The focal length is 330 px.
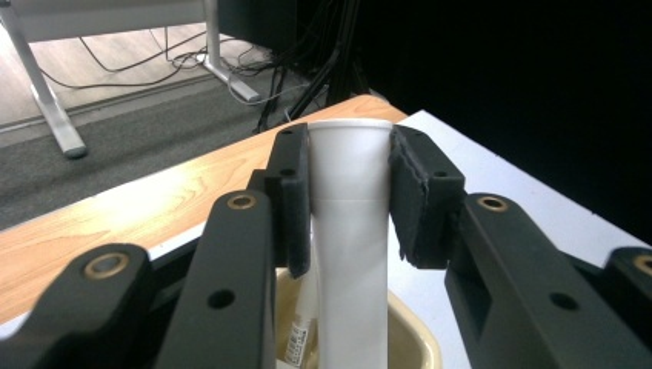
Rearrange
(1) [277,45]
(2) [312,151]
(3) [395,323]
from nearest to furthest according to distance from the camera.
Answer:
(2) [312,151]
(3) [395,323]
(1) [277,45]

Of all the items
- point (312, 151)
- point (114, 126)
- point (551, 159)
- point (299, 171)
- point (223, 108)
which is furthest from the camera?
point (223, 108)

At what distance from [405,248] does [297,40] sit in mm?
1696

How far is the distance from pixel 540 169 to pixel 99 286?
1.227m

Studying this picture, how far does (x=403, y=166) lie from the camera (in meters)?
0.097

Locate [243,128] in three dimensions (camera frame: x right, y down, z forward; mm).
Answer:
(-346, -237, 1428)

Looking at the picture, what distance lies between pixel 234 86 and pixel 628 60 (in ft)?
4.648

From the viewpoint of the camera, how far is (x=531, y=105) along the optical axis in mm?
1001

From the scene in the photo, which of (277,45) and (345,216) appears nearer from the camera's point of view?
(345,216)

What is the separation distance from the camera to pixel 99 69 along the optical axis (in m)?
1.543

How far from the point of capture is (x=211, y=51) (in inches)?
63.24

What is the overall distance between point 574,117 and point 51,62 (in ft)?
6.821

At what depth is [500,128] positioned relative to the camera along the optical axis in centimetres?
109.7

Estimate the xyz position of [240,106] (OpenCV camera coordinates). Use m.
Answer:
(-0.386, -0.355, 1.536)

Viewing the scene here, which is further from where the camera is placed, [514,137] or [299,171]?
[514,137]

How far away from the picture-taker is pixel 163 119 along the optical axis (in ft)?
4.511

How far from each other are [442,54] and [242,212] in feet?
4.138

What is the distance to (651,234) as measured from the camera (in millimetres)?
905

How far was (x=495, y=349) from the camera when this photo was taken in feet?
0.199

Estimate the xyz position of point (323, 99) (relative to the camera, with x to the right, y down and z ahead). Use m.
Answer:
(-0.003, -0.397, 1.563)

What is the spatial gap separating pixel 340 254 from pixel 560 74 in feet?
3.592

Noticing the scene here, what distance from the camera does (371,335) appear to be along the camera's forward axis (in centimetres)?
10.5
